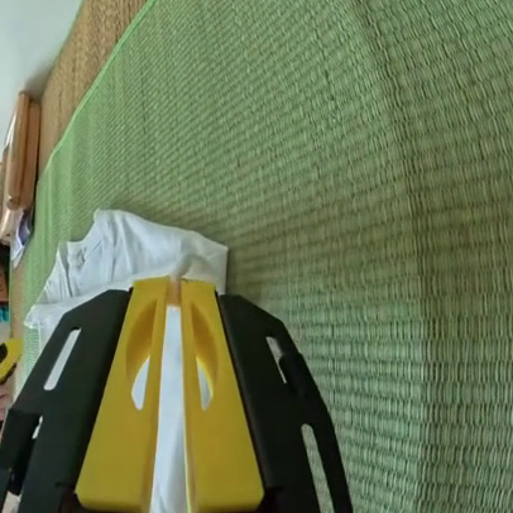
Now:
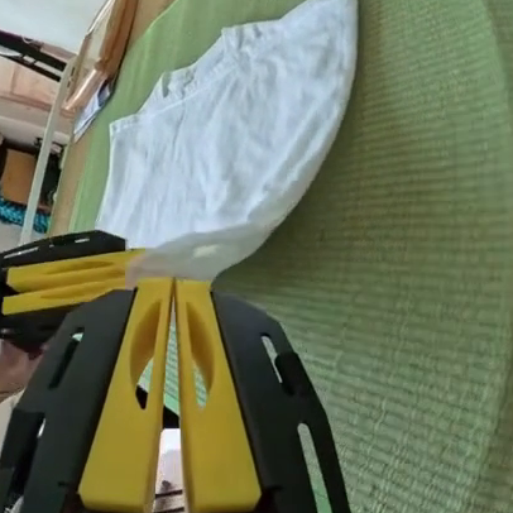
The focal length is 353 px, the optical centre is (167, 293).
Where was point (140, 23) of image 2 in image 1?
[46, 142]
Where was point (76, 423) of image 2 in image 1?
on the gripper
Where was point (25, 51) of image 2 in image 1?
out of view
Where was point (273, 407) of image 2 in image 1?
on the gripper
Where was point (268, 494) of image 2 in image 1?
on the gripper
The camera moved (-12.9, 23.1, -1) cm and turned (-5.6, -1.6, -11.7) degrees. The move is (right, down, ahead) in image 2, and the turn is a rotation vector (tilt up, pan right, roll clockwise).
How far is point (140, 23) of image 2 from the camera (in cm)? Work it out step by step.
In image 1: (46, 142)
Lens distortion: too large to triangulate
Estimated depth ≈ 78.7 cm
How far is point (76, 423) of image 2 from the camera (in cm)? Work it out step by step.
In image 1: it moves with the camera, so can't triangulate
Estimated depth ≈ 7.1 cm
